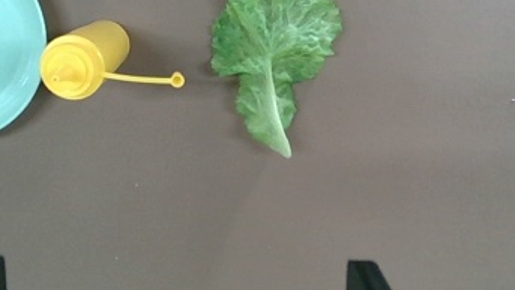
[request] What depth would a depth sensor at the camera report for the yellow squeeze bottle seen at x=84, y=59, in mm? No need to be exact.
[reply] Around 414 mm
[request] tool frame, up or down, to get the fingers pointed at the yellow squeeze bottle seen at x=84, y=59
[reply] Up
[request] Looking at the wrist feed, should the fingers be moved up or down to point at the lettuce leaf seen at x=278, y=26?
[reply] Up
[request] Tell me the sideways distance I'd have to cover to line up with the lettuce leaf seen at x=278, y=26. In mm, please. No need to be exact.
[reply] Right 68 mm
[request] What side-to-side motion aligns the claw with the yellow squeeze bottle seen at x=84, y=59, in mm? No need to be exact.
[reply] Left 83 mm
